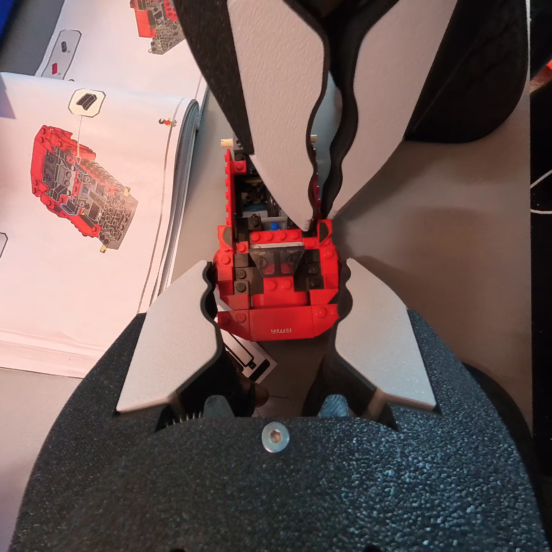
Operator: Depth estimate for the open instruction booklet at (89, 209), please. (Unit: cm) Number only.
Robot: 15
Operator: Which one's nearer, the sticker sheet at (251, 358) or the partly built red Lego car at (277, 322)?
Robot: partly built red Lego car
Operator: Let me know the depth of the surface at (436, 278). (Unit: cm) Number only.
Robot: 15
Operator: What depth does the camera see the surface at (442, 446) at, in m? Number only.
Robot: 0.05
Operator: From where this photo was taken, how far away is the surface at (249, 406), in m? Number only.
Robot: 0.10
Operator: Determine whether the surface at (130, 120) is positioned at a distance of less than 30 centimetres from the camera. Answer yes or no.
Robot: Yes
